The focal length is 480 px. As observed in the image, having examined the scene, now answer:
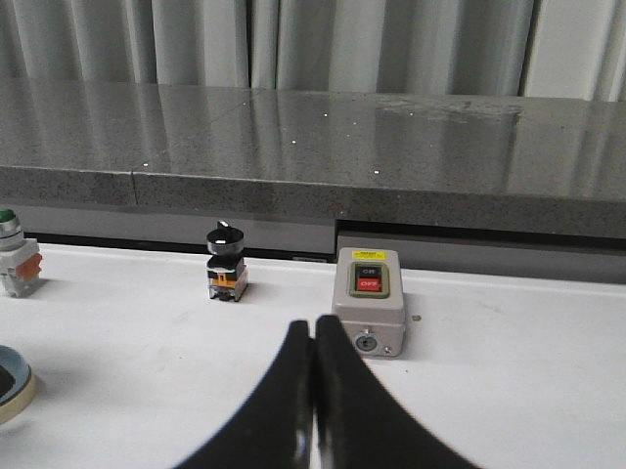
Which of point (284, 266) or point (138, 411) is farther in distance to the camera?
point (284, 266)

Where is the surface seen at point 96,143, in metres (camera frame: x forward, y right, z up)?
(0.634, -0.279, 0.105)

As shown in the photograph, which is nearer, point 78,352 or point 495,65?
point 78,352

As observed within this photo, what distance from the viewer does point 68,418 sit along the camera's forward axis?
0.337 m

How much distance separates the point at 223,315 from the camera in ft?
1.474

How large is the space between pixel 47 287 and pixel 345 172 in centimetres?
33.1

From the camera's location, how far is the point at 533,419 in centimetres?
33.9

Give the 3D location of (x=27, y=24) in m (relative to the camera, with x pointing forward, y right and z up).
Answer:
(1.116, -0.648, 0.456)

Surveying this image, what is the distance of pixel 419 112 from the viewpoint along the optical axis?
85.6cm

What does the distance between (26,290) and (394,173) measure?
39.9 centimetres

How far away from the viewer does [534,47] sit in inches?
39.04

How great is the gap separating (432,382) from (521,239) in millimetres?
210

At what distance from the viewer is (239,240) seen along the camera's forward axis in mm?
453

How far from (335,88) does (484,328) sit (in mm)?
807

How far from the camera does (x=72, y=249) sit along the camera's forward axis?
56.5 centimetres

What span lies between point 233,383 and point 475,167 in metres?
0.365

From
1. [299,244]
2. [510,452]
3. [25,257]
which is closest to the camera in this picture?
[510,452]

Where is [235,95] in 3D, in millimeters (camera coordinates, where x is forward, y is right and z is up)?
(997, -154, 264)

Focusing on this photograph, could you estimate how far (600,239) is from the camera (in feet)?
1.618

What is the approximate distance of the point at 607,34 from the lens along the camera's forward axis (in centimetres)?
94.6

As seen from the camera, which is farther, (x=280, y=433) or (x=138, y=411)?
(x=138, y=411)

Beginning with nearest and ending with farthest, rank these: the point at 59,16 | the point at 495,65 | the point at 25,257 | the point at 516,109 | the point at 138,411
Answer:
1. the point at 138,411
2. the point at 25,257
3. the point at 516,109
4. the point at 495,65
5. the point at 59,16

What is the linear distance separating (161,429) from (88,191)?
0.309 m
